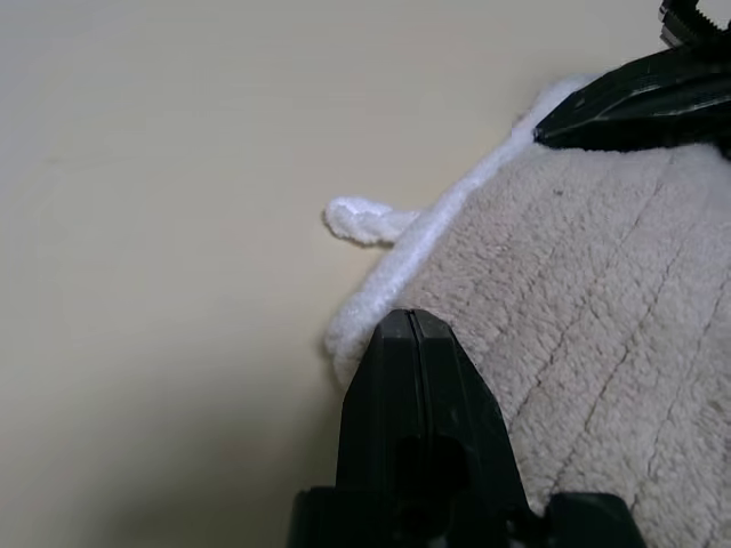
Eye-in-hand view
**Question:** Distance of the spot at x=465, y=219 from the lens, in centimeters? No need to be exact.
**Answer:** 18

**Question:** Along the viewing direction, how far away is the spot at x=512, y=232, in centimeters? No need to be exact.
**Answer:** 18

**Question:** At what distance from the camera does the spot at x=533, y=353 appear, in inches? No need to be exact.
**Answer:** 6

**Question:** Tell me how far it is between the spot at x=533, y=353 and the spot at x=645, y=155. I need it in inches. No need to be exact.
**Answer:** 4

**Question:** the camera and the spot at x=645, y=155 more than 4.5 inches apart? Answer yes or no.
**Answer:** yes

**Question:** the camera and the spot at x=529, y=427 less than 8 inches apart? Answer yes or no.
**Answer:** yes

